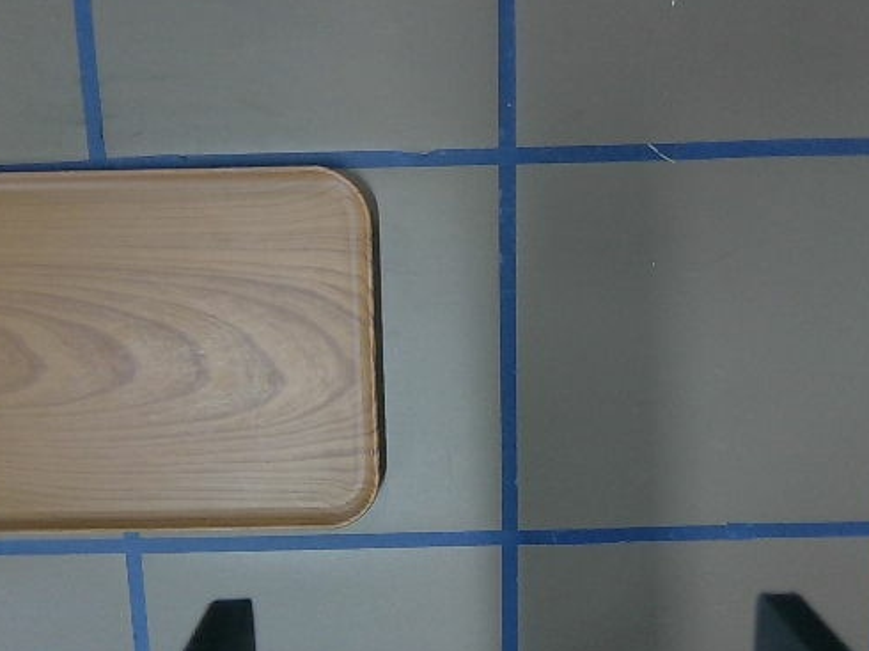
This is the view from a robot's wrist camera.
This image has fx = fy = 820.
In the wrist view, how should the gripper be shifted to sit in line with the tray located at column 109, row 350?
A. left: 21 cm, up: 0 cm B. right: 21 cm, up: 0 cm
A

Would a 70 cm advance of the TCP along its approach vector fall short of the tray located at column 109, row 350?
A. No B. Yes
A

